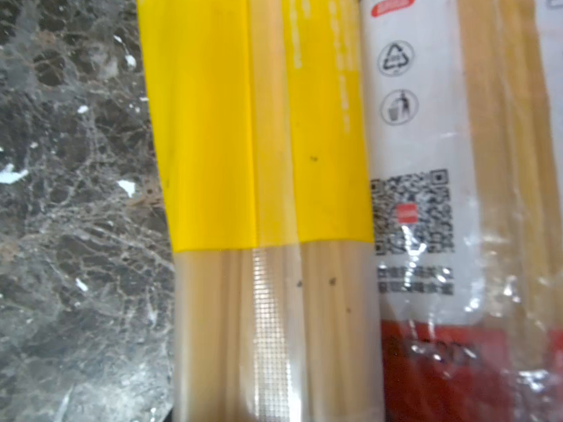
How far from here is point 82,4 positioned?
0.140 metres

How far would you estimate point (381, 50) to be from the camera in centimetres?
9.8

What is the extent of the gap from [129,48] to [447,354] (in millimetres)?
164

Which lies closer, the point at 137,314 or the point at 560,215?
the point at 560,215

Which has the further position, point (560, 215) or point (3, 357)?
point (3, 357)

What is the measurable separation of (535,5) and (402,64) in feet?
0.112

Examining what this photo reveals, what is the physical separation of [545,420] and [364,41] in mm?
112

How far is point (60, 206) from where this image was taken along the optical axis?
120 millimetres

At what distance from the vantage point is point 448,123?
8.7 cm

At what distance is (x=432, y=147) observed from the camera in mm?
88

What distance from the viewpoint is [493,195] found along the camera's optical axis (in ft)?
0.264

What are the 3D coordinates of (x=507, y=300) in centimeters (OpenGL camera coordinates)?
(5.9, -2.2, -7.6)

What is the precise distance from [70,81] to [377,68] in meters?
0.131

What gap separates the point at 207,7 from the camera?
0.086m

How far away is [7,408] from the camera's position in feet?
0.343

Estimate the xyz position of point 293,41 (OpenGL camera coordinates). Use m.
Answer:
(0.003, 0.044, -0.084)

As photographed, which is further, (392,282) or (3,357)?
(3,357)

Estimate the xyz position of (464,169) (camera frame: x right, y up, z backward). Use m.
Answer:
(0.052, 0.011, -0.084)

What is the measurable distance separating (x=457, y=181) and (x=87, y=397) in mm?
144

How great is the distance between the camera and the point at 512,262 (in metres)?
0.077

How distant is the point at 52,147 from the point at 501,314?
173mm
